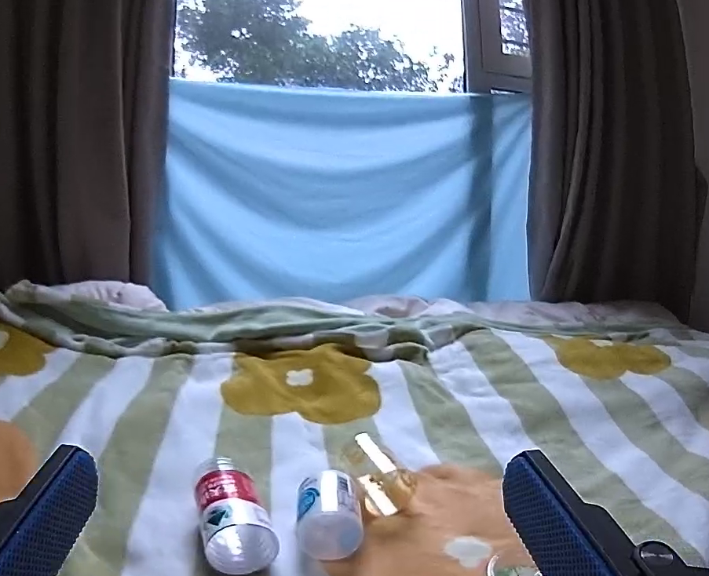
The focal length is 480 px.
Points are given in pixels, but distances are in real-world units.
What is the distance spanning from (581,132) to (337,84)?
68.5 centimetres

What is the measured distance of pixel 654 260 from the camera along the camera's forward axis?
4.224 ft

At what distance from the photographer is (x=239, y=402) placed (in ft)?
2.188

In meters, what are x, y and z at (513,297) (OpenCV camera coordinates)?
(0.486, 0.026, 1.429)

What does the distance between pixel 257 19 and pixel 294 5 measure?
0.366 ft

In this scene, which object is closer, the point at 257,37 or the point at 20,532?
the point at 20,532

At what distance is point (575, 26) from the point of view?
110.6 cm

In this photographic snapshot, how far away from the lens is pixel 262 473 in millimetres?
521

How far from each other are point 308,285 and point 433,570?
1.008 metres

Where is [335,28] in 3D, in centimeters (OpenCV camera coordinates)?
(-3.7, -74.3, 124.5)

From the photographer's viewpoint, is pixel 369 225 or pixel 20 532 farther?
pixel 369 225

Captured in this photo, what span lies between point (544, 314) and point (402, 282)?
425 millimetres

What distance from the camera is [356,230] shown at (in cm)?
132.9

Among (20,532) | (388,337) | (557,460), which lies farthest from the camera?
(388,337)

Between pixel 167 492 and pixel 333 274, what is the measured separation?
92.3 centimetres

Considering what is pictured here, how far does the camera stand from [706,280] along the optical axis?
3.890 feet

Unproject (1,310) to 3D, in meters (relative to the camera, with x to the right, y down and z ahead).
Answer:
(-0.633, 0.033, 0.703)

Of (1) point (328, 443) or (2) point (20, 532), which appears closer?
(2) point (20, 532)

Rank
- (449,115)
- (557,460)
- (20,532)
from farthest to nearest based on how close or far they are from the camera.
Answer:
(449,115) > (557,460) > (20,532)

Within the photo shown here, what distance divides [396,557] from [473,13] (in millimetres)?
1421

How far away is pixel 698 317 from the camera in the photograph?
1217 mm

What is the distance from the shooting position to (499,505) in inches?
18.48

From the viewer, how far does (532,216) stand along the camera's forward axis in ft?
4.294
